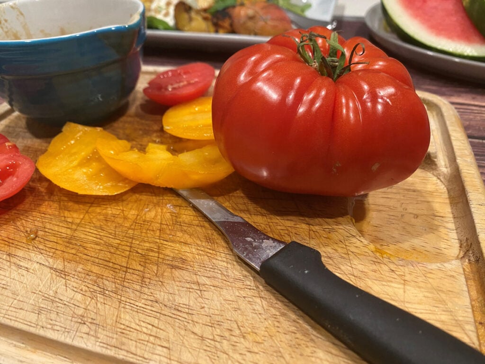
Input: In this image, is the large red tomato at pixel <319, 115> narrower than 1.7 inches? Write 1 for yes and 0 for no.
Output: 0
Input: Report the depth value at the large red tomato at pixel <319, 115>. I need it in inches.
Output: Maybe 9.7 inches.
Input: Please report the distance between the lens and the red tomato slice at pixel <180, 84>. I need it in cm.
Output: It's about 36.3 centimetres away.
